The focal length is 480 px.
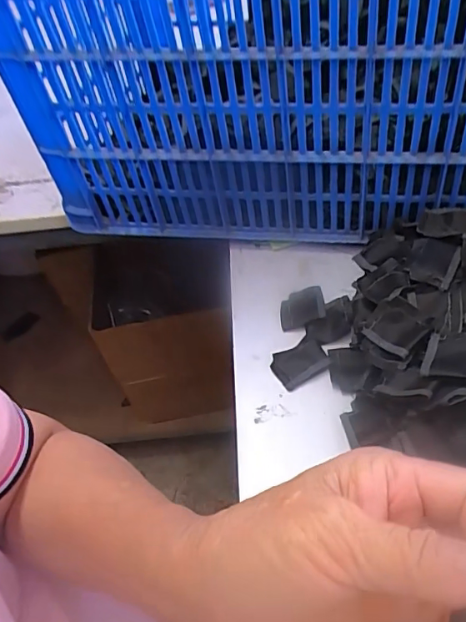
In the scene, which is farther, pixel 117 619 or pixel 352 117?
pixel 352 117

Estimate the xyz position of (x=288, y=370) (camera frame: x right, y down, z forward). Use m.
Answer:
(0.057, 0.062, 0.475)

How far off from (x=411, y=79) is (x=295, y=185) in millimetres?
149

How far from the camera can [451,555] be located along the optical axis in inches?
4.67

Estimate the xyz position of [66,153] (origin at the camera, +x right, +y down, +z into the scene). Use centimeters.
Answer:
(-17.3, -15.8, 60.4)

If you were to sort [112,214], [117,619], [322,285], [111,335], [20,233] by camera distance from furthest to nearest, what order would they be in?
[111,335], [20,233], [112,214], [322,285], [117,619]

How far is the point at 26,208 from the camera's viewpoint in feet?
2.545

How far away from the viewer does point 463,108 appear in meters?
0.467

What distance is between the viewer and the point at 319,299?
20.62 inches

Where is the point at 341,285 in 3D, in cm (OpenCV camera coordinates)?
(12.2, -2.3, 53.7)

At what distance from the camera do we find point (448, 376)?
1.193 feet

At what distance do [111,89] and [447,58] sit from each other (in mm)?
315

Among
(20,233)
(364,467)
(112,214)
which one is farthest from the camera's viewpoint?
(20,233)

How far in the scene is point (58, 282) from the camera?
1.338m

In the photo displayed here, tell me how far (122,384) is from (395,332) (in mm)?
784

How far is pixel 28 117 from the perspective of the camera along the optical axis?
59.3 cm

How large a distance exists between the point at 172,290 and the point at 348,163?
77.3cm

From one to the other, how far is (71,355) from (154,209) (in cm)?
113.4

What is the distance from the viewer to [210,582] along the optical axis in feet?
0.480

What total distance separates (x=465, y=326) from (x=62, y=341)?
1.458 meters

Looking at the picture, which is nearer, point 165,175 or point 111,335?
point 165,175

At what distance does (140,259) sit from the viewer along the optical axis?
3.962ft

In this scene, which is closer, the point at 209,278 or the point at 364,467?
the point at 364,467
